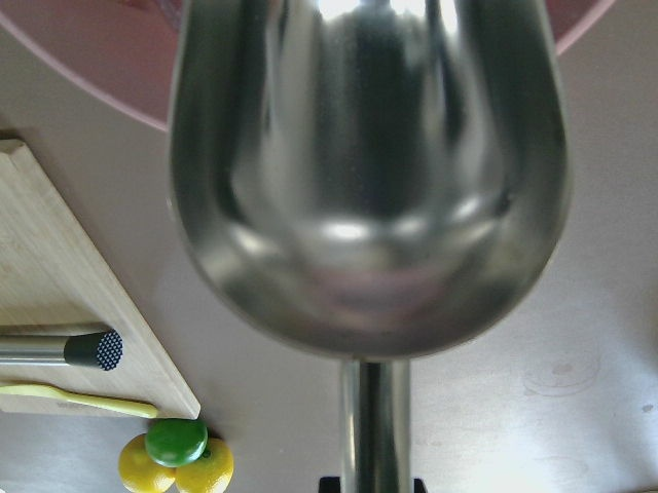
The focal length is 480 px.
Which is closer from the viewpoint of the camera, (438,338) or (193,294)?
(438,338)

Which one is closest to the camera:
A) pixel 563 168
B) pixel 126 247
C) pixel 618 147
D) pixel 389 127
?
pixel 389 127

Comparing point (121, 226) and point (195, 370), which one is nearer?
point (121, 226)

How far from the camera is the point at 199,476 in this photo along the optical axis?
0.521 metres

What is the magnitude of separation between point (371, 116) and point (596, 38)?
0.175 metres

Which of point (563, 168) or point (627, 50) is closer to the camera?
point (563, 168)

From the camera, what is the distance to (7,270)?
0.353 m

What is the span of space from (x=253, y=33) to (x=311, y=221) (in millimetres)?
39

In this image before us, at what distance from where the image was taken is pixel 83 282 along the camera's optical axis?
0.355m

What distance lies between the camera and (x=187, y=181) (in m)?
0.106

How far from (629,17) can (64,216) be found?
1.110 ft

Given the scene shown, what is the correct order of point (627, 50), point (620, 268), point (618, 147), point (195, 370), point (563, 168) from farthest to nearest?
point (195, 370) > point (620, 268) > point (618, 147) > point (627, 50) > point (563, 168)

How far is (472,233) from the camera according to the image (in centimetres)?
10.6

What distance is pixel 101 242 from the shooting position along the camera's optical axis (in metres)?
0.346

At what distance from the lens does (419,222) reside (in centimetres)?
10.4

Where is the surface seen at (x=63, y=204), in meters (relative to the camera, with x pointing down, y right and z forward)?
(-0.027, -0.178, 0.317)

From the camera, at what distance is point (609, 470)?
51.2cm

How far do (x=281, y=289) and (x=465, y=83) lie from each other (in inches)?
2.37

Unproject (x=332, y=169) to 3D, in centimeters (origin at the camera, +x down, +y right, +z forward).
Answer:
(-1.6, 0.0, 10.0)

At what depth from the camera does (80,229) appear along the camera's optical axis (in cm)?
33.3

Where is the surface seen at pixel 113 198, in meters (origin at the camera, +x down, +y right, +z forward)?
(-0.031, -0.143, 0.314)

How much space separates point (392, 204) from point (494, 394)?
1.262 ft

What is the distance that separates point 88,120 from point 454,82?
0.243 m
